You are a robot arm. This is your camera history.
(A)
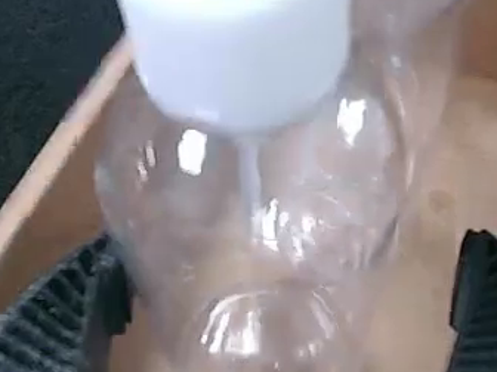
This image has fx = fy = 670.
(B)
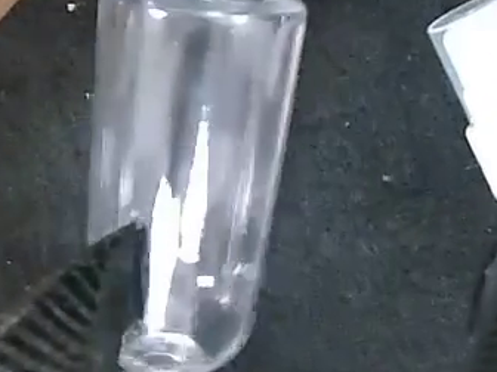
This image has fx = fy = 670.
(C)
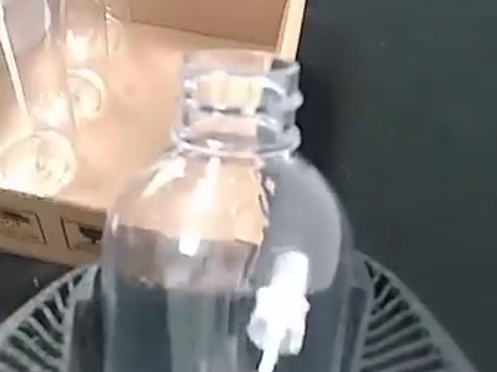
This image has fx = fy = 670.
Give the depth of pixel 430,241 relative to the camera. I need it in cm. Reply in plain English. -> Pixel 430,241 appears at a camera distance of 28.6 centimetres.
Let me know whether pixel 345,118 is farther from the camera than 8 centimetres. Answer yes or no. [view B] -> yes
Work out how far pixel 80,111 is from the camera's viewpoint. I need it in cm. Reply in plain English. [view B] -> Measured from the camera, pixel 80,111 is 17.8 centimetres away.
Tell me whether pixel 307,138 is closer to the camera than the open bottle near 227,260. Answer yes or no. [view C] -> no
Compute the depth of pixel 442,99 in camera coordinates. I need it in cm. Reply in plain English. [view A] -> The distance between the camera and pixel 442,99 comes out to 19.4 centimetres.
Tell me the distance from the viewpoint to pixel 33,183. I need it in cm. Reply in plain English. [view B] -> The z-distance from the camera to pixel 33,183 is 19.2 centimetres.
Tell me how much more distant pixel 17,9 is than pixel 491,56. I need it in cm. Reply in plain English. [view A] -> Pixel 17,9 is more remote from the camera than pixel 491,56 by 3.8 centimetres.
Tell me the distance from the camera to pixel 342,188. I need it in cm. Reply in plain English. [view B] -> The camera is separated from pixel 342,188 by 17.1 centimetres.
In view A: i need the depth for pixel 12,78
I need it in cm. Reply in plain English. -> Along the camera's viewing axis, pixel 12,78 is 21.6 centimetres out.
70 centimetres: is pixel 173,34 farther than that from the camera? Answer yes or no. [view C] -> no
